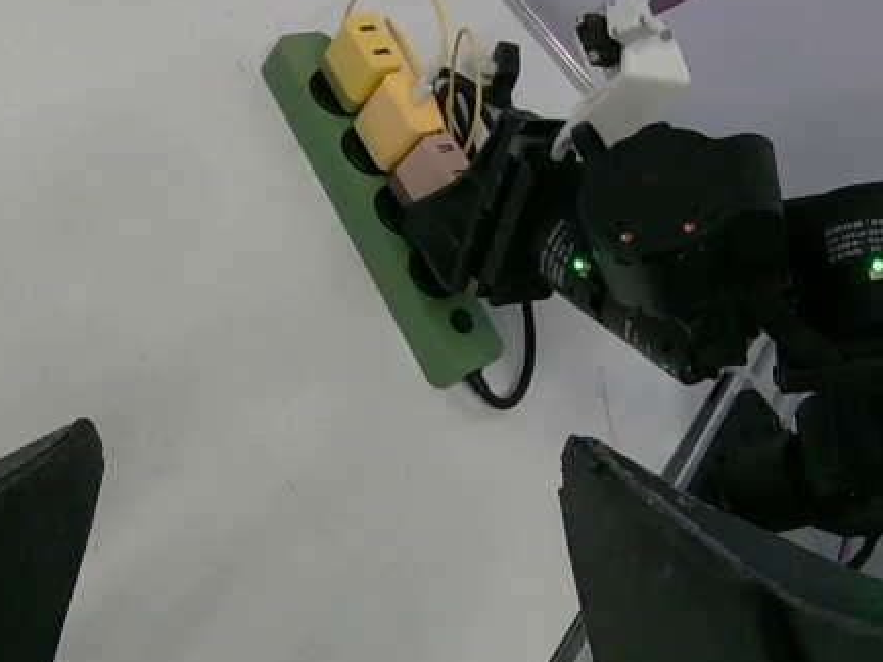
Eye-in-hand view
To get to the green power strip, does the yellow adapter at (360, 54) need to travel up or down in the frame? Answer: down
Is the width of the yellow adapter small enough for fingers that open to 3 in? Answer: yes
